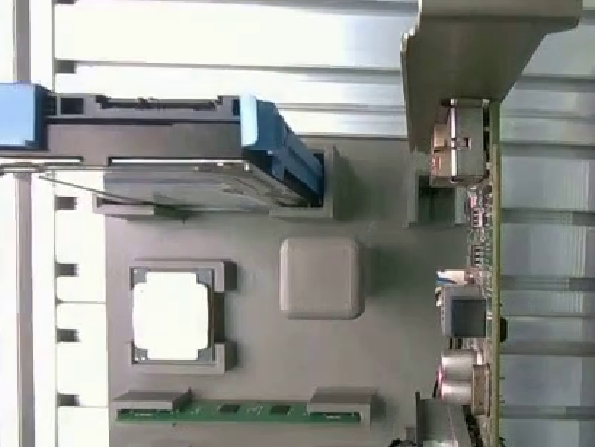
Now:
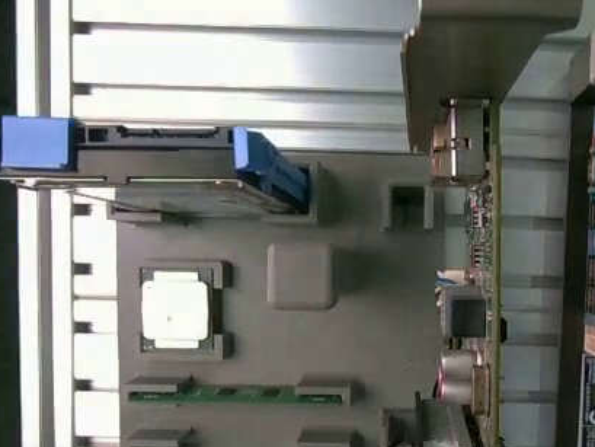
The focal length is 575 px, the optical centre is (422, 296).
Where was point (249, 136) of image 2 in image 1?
[259, 106]
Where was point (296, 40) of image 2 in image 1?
[306, 10]
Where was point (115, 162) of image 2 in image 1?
[94, 138]
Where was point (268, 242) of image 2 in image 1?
[279, 239]
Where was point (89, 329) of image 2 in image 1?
[74, 338]
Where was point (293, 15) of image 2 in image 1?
out of view
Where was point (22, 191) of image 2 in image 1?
out of view
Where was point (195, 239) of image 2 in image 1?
[194, 236]
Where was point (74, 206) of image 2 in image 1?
[58, 198]
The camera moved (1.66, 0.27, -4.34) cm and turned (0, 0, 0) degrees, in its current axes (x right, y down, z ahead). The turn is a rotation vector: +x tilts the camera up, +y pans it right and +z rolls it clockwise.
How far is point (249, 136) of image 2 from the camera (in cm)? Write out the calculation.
In image 1: (259, 106)
Lens distortion: small
Without the rotation = (259, 106) rotated by (0, 0, 0) degrees = (259, 106)
Shift in y = 106 - 136 = -30 px
Pixels from centre = 106 - 296 = -190 px
Depth = (focal length · move down - pixels from centre · move ahead) / shift = (575 · 0.27 - (-190) · (-4.34)) / (-30) = (155.25 - 824.6) / (-30) = -669.35 / (-30) = 22.3 cm
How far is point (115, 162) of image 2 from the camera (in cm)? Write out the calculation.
In image 1: (94, 138)
Lens distortion: small
Without the rotation = (94, 138) rotated by (0, 0, 0) degrees = (94, 138)
Shift in y = 138 - 162 = -24 px
Pixels from centre = 138 - 296 = -158 px
Depth = (focal length · move down - pixels from centre · move ahead) / shift = (575 · 0.27 - (-158) · (-4.34)) / (-24) = (155.25 - 685.72) / (-24) = -530.47 / (-24) = 22.1 cm
